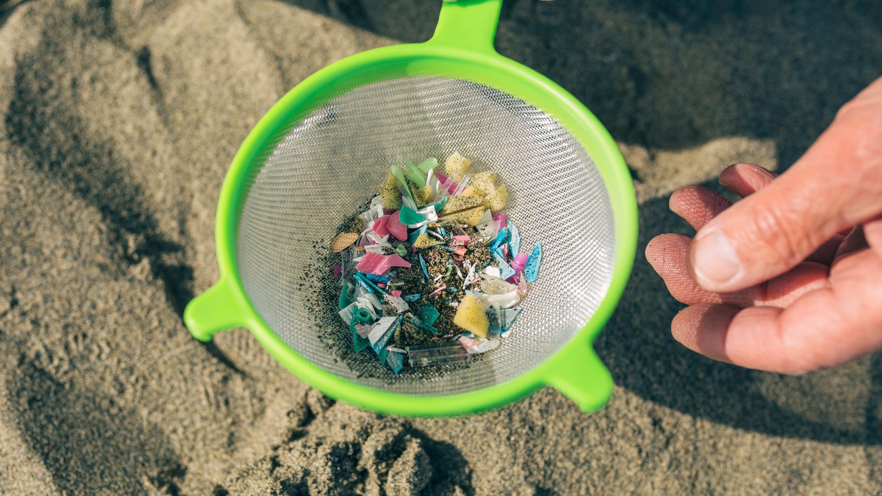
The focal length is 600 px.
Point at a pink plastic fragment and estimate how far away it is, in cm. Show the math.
Position in the image: (379, 263)
Edges: (356, 265), (409, 263)
Size in the image = √((409 − 356)² + (265 − 263)²) = 53 px
Actual size ≈ 1.9 cm
Distance = focal length × actual size ÷ size in the image = 600 × 1.9 ÷ 53 = 21.5 cm
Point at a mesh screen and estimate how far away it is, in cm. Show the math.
Position in the image: (357, 172)
Edges: (241, 217), (611, 222)
Size in the image = √((611 − 241)² + (222 − 217)²) = 370 px
Actual size ≈ 12.5 cm
Distance = focal length × actual size ÷ size in the image = 600 × 12.5 ÷ 370 = 20.3 cm
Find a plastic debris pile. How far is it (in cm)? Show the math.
Position in the image: (433, 265)
Edges: (389, 365), (470, 161)
Size in the image = √((470 − 389)² + (365 − 161)²) = 219 px
Actual size ≈ 7.8 cm
Distance = focal length × actual size ÷ size in the image = 600 × 7.8 ÷ 219 = 21.4 cm
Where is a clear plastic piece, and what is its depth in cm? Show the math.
Position in the image: (436, 353)
Edges: (407, 355), (467, 352)
Size in the image = √((467 − 407)² + (355 − 352)²) = 60 px
Actual size ≈ 2.0 cm
Distance = focal length × actual size ÷ size in the image = 600 × 2.0 ÷ 60 = 20.0 cm
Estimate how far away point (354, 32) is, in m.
0.262
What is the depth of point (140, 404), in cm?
21.6
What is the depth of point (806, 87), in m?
0.262
